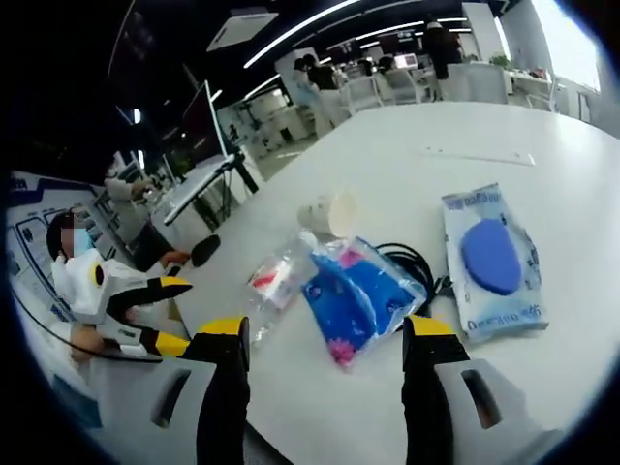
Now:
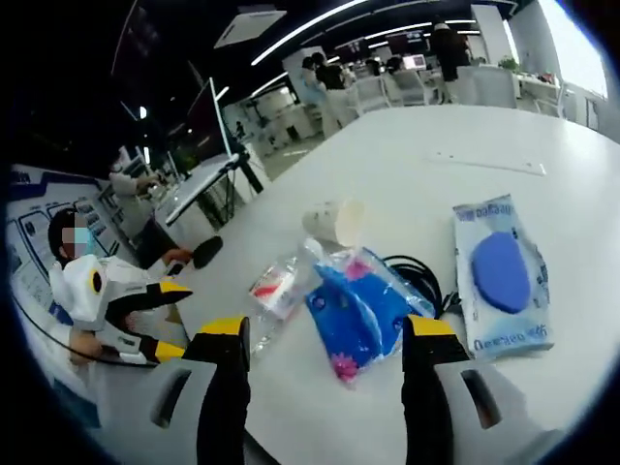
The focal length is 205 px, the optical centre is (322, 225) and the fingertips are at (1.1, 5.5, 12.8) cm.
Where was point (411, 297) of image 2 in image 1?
[403, 281]
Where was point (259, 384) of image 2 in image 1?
[258, 383]
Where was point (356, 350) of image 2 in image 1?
[352, 334]
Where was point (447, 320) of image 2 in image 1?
[439, 304]
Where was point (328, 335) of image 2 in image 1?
[325, 322]
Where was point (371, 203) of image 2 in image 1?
[363, 197]
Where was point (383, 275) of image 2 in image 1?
[375, 262]
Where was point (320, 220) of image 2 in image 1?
[314, 213]
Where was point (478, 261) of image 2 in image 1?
[467, 246]
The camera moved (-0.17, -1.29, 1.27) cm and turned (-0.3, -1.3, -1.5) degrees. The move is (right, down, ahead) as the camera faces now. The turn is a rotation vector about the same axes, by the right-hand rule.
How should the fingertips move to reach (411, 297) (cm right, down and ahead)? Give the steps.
Same point in image 1: (403, 281)
Lens distortion: too large to triangulate
Depth by eye: about 17.1 cm
Right of the camera: about 8.3 cm
Down from the camera: about 6.8 cm
From the fingertips = (right, down, depth) - fingertips = (8.3, 6.8, 17.1) - (1.1, 5.5, 12.8) = (7.2, 1.3, 4.3) cm
If I closed now, would that point be between the fingertips? no
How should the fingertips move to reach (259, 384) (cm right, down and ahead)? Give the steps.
Same point in image 1: (258, 383)
Lens distortion: too large to triangulate
Depth by eye: about 18.3 cm
Right of the camera: about -7.6 cm
Down from the camera: about 19.1 cm
From the fingertips = (right, down, depth) - fingertips = (-7.6, 19.1, 18.3) - (1.1, 5.5, 12.8) = (-8.7, 13.6, 5.5) cm
If I closed now, would that point be between the fingertips? no
